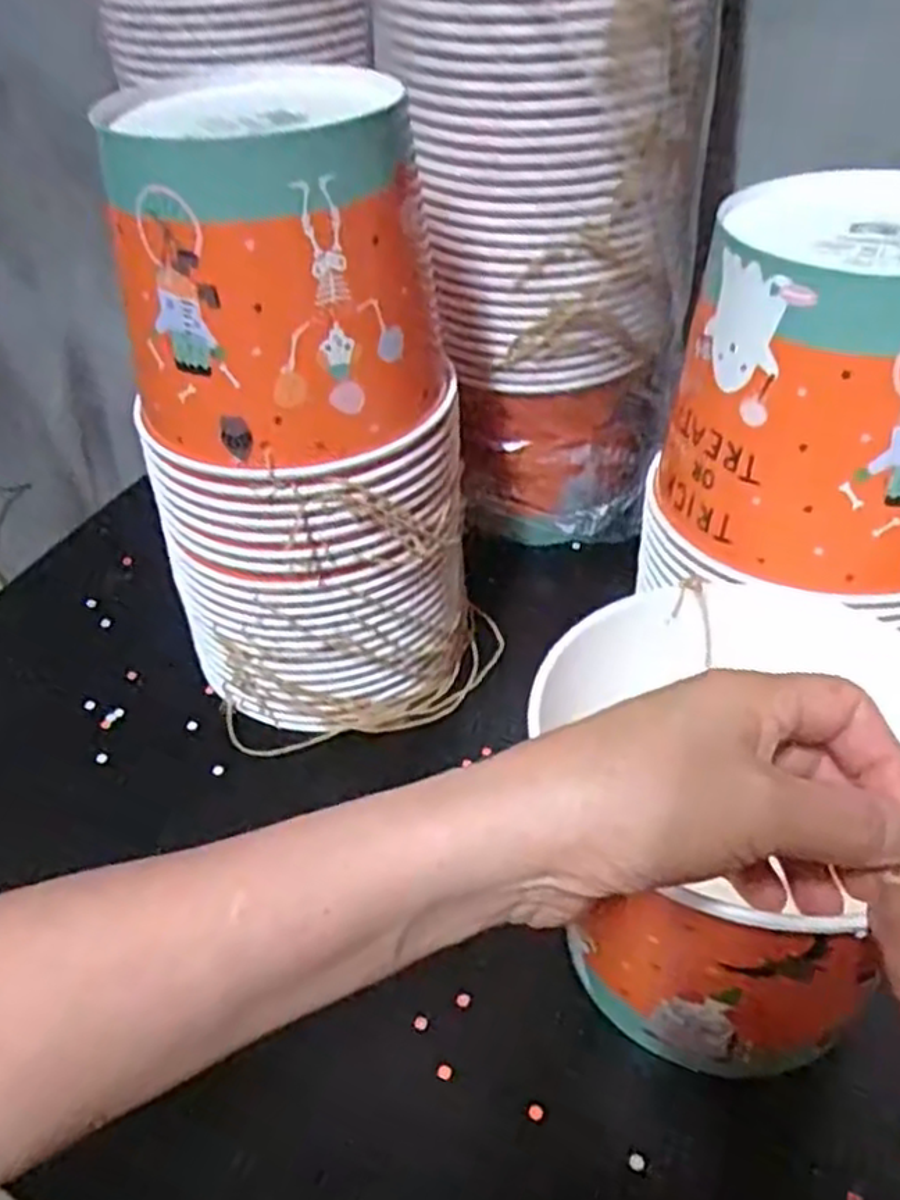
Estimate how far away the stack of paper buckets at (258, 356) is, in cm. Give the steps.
Edges: (245, 67), (347, 729)
Actual size: about 34.5 cm
Size in the image = sqrt((347 - 245)^2 + (729 - 67)^2) = 670 px
Focal length: about 900 px
Depth = focal length * actual size / size in the image = 900 * 34.5 / 670 = 46.3 cm
